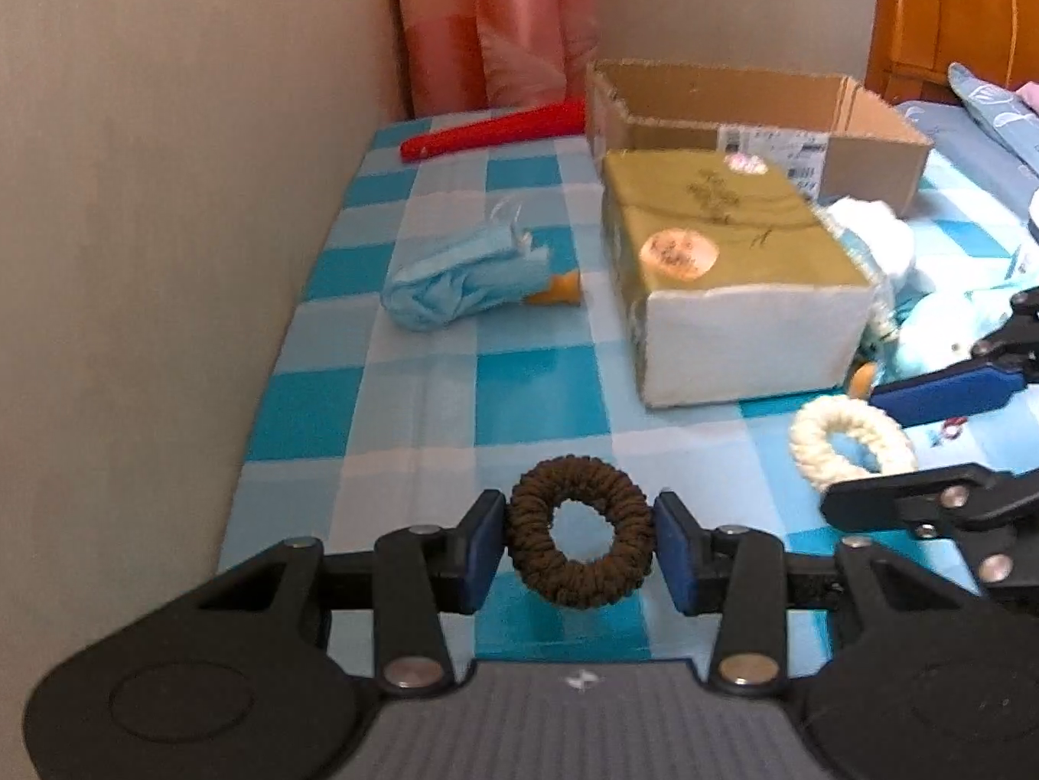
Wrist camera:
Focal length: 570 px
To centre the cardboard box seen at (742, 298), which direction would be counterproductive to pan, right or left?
Left
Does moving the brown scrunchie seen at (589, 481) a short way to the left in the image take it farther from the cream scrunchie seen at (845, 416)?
Yes
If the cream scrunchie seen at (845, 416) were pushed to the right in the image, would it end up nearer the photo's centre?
No
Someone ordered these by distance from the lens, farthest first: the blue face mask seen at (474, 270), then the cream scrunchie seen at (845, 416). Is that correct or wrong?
Correct
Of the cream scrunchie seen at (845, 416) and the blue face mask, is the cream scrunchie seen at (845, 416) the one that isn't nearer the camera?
No
